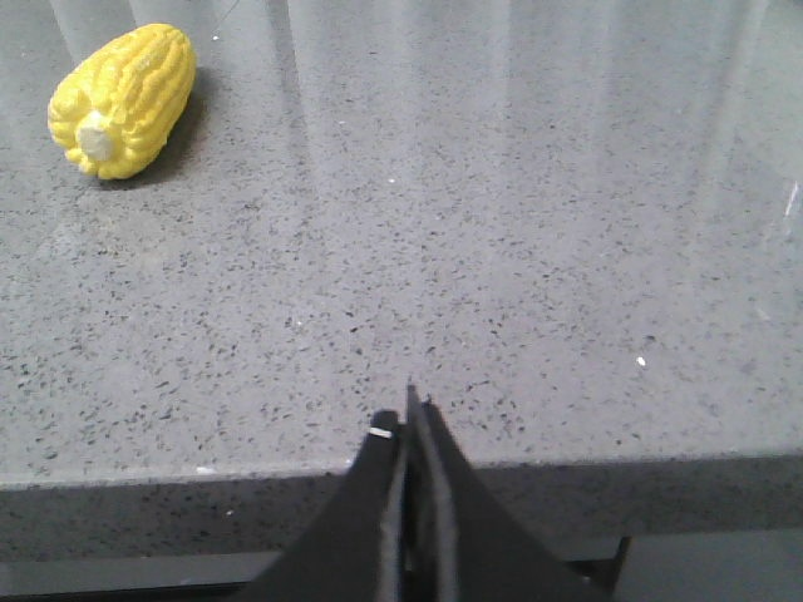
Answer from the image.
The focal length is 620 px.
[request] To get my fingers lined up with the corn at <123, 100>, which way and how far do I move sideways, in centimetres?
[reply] For the corn at <123, 100>: 12.9 cm left.
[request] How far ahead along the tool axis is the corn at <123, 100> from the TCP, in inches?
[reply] 7.7 in along the approach axis.
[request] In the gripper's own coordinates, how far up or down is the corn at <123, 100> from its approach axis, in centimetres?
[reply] The gripper should go 5.0 cm up.
